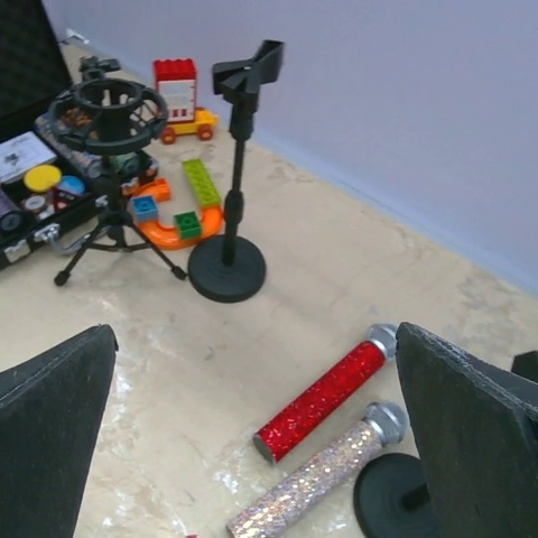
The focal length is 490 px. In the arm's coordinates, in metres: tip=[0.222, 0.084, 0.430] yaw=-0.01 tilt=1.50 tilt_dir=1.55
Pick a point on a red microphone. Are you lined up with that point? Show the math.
Red microphone: at (296, 420)
Spot straight below the gripper: below the image
Offset right in the image: about 0.083 m
Offset up in the image: about 0.144 m
Image right, in the arm's axes = (cos(yaw), sin(yaw)) = (cos(-0.01), sin(-0.01)) = (1.000, -0.010)
Image up, in the arm's axes = (-sin(yaw), cos(yaw)) = (0.010, 1.000)
Move = offset right * image right + offset up * image up = 0.083 * (1.000, -0.010) + 0.144 * (0.010, 1.000) = (0.084, 0.143) m
New position = tip + move = (0.222, 0.084) + (0.084, 0.143) = (0.306, 0.227) m
Distance to move = sqrt(0.084^2 + 0.143^2) = 0.166 m
Lined up (within 0.02 m)? 0.166 >= 0.02, so no
